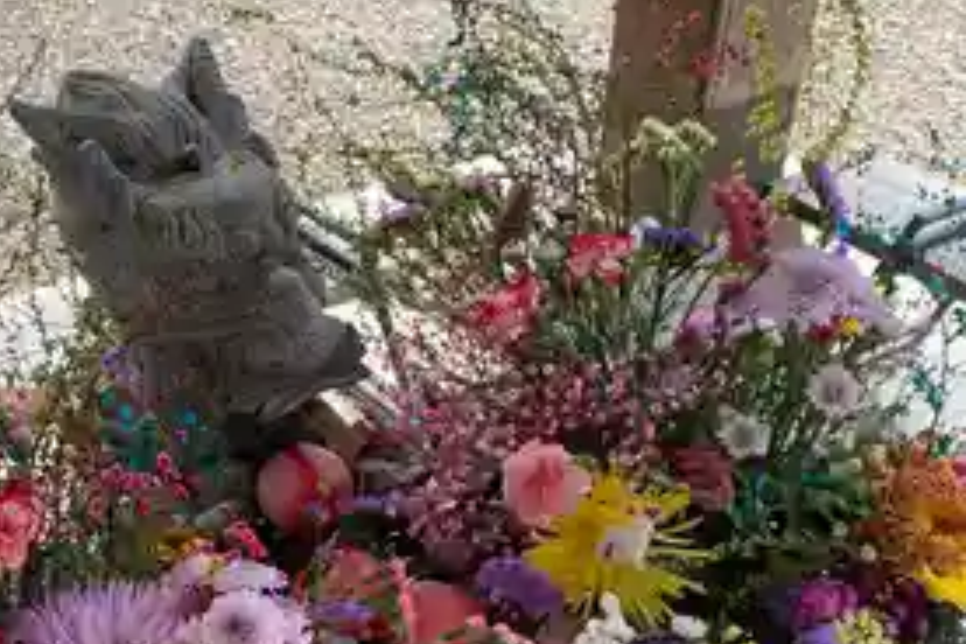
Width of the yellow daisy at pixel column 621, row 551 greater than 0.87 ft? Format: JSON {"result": false}
